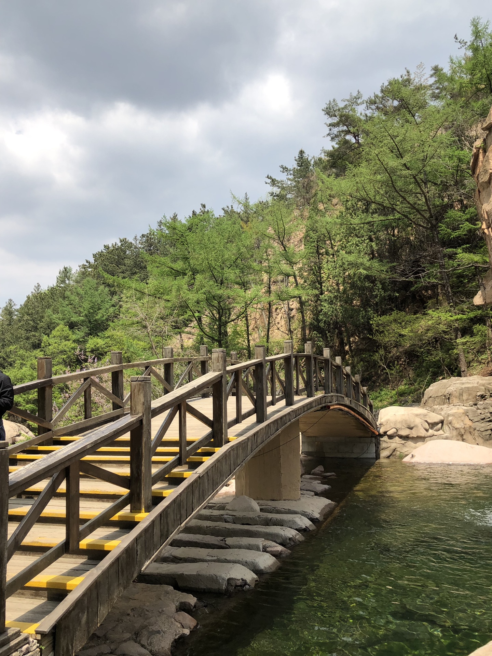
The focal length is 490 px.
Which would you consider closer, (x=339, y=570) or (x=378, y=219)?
(x=339, y=570)

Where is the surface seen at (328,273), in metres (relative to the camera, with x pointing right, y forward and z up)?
(4.64, 27.38, 3.03)

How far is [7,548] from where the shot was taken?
280 cm

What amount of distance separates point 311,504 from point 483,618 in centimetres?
554

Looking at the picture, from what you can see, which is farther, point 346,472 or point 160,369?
point 160,369

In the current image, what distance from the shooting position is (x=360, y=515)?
1107 cm

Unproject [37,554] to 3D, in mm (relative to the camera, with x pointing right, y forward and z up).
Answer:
(-1681, 3932, -1821)

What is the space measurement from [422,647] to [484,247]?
19.1 m

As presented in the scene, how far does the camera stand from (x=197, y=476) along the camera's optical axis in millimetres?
5148

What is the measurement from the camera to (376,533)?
9664 mm

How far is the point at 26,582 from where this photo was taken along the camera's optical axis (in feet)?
10.8

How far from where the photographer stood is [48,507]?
15.1 ft

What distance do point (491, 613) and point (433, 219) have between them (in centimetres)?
1866

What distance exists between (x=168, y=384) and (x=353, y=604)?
4856 millimetres

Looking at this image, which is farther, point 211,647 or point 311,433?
point 311,433

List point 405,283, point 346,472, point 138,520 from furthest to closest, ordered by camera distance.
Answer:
point 405,283
point 346,472
point 138,520

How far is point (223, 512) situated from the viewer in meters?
10.5

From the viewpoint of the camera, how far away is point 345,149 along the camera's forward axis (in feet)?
109

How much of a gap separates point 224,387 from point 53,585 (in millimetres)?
2951

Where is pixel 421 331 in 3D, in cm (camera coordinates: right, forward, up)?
(764, 2125, -16)

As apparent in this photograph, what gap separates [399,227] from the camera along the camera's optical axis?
2678 centimetres

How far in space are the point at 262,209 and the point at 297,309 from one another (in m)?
6.34

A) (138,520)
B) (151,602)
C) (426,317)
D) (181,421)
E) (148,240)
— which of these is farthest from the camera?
(148,240)
